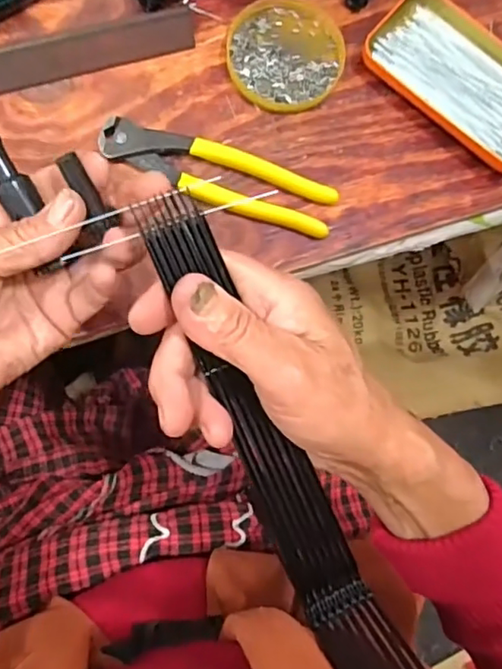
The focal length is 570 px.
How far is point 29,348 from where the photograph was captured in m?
0.281

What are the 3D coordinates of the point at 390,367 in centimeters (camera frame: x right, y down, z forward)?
(28.2, 6.6, 117.0)

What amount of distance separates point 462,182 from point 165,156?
216 mm

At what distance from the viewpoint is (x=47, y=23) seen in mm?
403

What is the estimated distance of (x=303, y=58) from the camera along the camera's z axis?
0.418m

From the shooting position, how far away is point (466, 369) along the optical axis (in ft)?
3.799

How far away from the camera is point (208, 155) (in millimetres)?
394

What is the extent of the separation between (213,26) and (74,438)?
0.393m

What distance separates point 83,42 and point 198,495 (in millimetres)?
362

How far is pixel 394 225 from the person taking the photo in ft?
1.351

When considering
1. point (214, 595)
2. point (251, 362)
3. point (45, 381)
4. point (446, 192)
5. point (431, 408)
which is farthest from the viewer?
point (431, 408)

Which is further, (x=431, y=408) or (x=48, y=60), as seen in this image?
(x=431, y=408)

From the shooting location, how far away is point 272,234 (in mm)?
398

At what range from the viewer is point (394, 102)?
42.3 cm

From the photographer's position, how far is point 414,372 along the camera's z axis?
1152mm

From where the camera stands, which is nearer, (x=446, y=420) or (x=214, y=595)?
(x=214, y=595)

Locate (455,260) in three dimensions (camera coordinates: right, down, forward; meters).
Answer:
(0.390, -0.141, 1.108)

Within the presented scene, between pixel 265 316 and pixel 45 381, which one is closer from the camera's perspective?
pixel 265 316

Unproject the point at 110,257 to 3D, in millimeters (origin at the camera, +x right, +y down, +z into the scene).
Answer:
(-62, -34, 251)

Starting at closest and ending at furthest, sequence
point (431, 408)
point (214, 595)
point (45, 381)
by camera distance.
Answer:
point (214, 595) → point (45, 381) → point (431, 408)

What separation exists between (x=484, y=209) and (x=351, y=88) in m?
0.132

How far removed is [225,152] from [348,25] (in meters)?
0.143

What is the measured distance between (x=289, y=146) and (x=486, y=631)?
1.056ft
